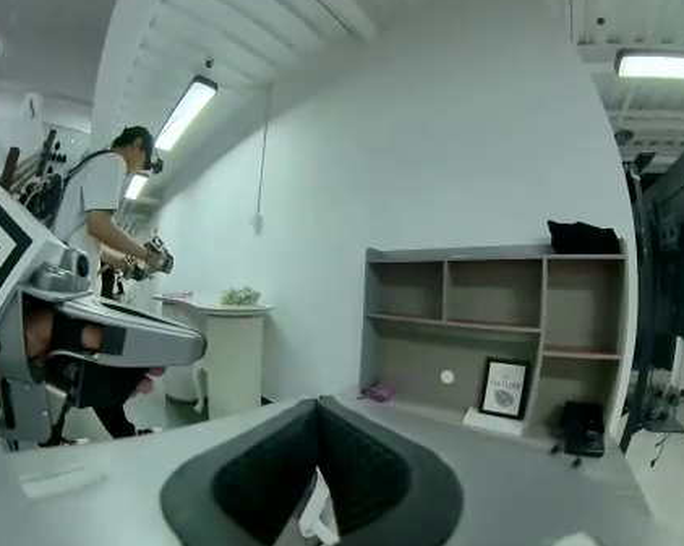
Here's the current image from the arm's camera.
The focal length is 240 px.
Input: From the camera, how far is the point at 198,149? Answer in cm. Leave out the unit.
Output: 262.2
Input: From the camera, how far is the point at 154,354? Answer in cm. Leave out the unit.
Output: 12.5
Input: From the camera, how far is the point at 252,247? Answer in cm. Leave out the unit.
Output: 169.2
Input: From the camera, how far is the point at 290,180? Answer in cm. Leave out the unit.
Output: 148.1
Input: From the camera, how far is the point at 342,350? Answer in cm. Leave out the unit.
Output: 116.5
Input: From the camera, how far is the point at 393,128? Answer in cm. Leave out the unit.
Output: 106.8
